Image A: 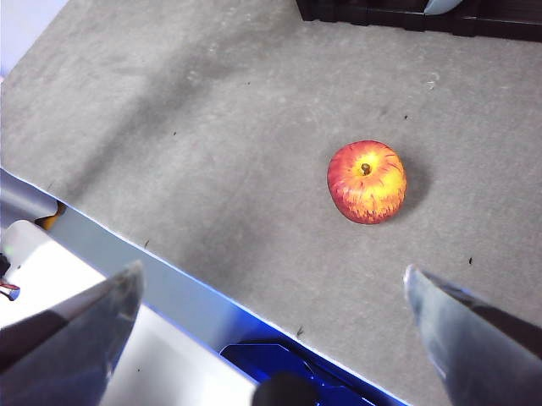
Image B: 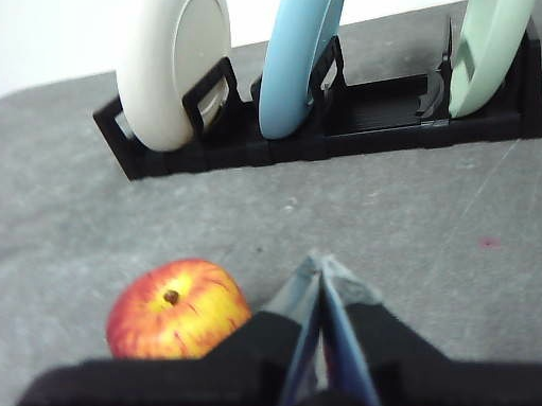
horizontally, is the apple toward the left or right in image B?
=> left
